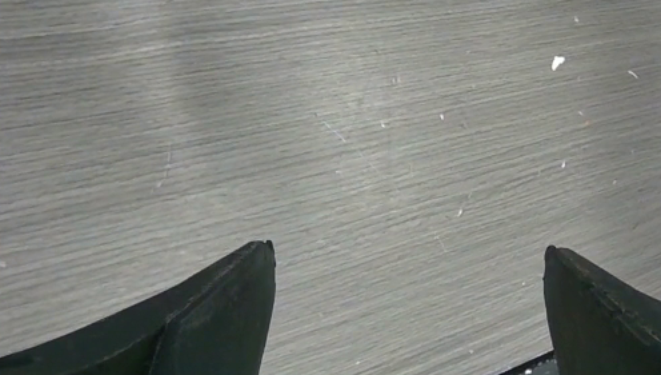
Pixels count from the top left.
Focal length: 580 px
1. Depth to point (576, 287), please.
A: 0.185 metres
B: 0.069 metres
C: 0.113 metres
C
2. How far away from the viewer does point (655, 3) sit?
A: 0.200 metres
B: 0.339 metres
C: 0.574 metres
B
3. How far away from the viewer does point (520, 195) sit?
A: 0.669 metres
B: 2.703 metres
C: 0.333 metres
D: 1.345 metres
C
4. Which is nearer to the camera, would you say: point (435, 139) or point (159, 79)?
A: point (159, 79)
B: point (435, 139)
A
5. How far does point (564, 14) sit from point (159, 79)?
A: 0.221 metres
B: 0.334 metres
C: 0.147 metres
A
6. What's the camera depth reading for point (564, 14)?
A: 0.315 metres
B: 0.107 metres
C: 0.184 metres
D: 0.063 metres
A
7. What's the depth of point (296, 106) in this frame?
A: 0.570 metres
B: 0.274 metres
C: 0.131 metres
B
